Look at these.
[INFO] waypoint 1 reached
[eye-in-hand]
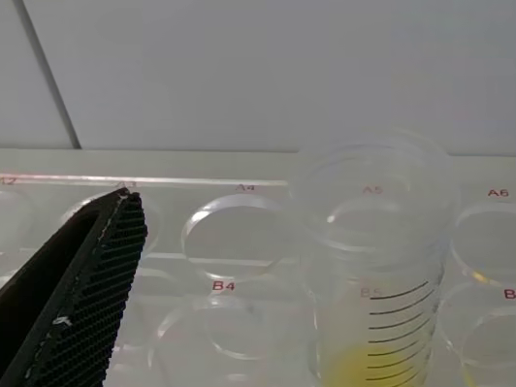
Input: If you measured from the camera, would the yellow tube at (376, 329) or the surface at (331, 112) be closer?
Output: the yellow tube at (376, 329)
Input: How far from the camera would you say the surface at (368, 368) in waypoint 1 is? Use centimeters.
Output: ~12.7 centimetres
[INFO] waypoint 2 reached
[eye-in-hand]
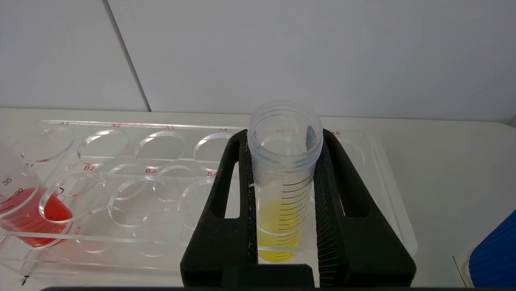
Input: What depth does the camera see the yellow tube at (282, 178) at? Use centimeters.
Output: ~12.5 centimetres
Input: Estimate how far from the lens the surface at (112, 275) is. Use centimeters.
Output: ~17.9 centimetres
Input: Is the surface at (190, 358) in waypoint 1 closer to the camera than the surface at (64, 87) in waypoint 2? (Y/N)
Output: Y
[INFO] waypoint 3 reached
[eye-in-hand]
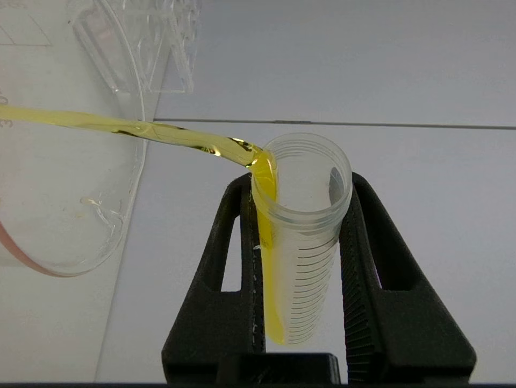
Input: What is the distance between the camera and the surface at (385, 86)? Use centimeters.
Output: ~44.0 centimetres
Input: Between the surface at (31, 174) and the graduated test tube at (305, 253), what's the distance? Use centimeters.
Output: ~18.8 centimetres
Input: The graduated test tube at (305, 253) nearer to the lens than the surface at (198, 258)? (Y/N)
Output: Y
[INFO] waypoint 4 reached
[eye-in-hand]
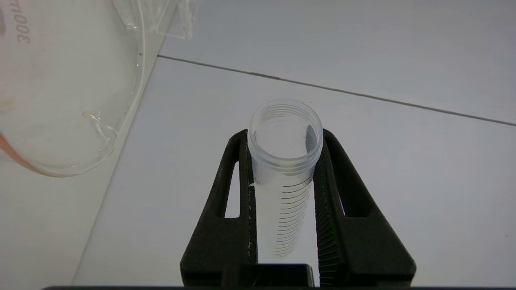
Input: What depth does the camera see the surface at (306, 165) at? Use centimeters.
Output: ~13.6 centimetres
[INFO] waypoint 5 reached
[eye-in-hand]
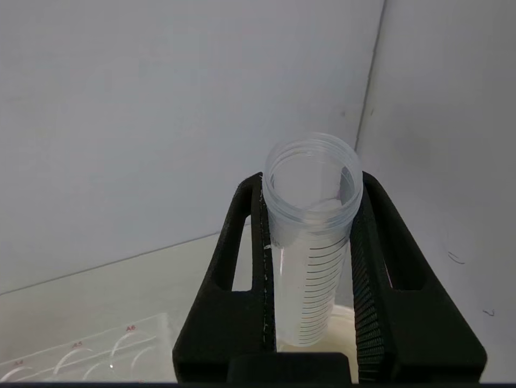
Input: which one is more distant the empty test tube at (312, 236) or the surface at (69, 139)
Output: the surface at (69, 139)
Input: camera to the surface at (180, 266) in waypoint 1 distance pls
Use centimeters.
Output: ~25.2 centimetres
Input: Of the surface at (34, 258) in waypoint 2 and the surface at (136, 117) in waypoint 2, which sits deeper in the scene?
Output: the surface at (136, 117) in waypoint 2
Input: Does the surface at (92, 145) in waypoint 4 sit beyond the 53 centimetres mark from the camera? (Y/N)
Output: N
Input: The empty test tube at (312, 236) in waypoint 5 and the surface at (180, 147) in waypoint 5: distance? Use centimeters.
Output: ~16.2 centimetres
